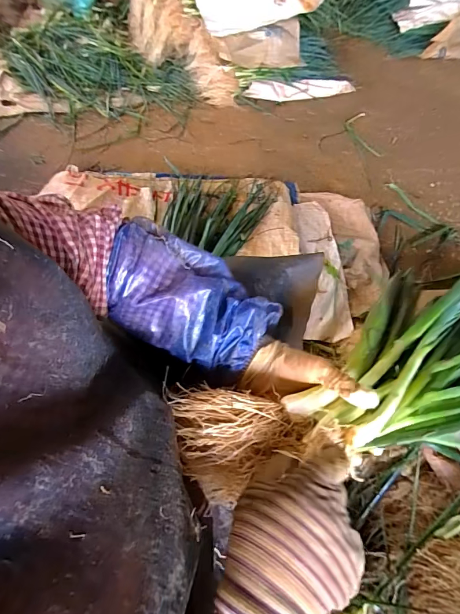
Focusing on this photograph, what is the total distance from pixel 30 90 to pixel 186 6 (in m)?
0.746

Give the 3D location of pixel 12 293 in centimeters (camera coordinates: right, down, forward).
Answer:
(-12.6, -0.8, 20.0)

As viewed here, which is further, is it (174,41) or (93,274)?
(174,41)

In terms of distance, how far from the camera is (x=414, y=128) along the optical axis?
5.161 ft

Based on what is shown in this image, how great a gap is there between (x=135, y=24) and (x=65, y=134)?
2.509 feet

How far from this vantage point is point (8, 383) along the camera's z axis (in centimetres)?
21.3

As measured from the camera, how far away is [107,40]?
1543mm

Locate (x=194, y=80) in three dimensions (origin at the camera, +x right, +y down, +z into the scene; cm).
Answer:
(-15.9, -100.4, 152.2)

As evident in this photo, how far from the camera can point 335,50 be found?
5.798 feet

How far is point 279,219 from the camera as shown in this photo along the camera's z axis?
1.141m

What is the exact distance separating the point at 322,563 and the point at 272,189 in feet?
3.697

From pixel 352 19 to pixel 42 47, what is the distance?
169.0cm

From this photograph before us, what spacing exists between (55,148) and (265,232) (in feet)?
2.824

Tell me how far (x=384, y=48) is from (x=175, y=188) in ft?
5.255

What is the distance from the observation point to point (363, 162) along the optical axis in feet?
4.583

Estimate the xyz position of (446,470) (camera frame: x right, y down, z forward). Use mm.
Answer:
(328, 246, 546)

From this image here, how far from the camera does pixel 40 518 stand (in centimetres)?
19.0

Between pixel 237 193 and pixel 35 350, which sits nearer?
pixel 35 350

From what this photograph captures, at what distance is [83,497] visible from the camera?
8.42 inches

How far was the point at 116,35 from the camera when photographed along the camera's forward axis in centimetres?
158.7

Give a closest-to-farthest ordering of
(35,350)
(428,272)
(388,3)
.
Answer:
(35,350)
(428,272)
(388,3)

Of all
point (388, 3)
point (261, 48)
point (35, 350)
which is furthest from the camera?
point (388, 3)

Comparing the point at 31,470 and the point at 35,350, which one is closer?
the point at 31,470
